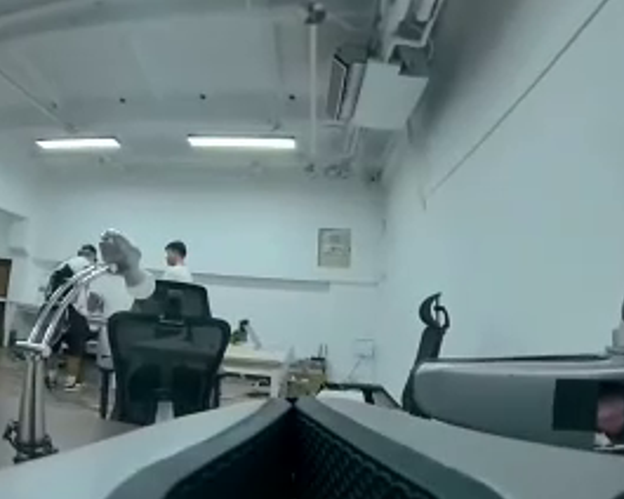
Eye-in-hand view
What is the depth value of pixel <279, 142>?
3.6 m.

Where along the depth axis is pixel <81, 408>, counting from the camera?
2.6 m.

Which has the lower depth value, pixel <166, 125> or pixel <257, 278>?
Pixel <166, 125>.

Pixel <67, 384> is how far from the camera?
3.0 m.

